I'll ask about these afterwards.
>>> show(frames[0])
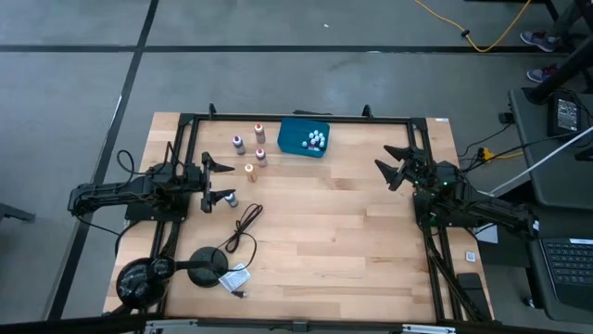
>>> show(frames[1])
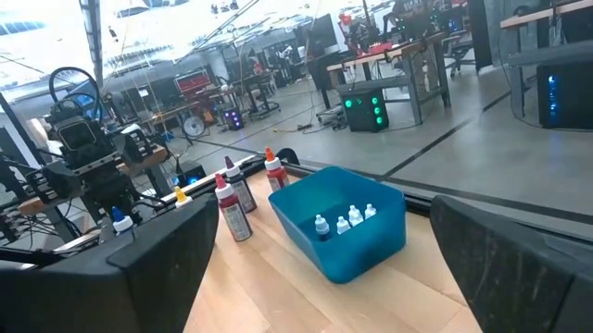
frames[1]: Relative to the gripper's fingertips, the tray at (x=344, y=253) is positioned 0.042 meters right, 0.149 meters down and 0.180 meters forward.
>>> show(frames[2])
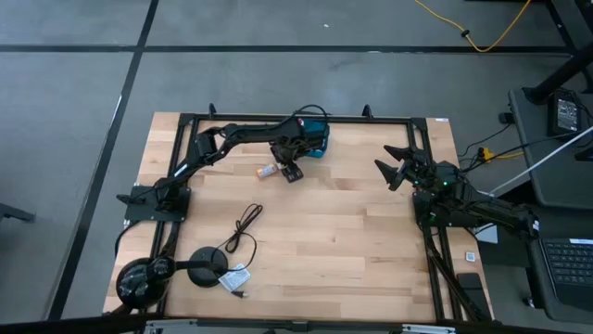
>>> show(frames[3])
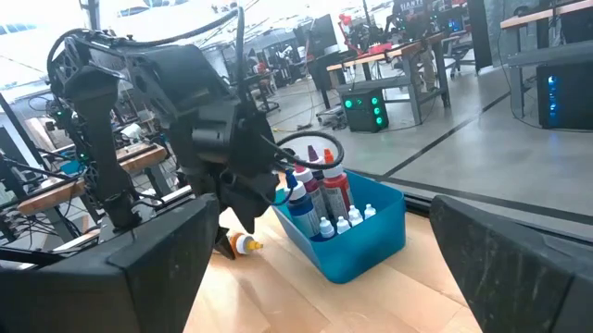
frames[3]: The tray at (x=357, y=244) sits 0.239 meters from the gripper's fingertips.
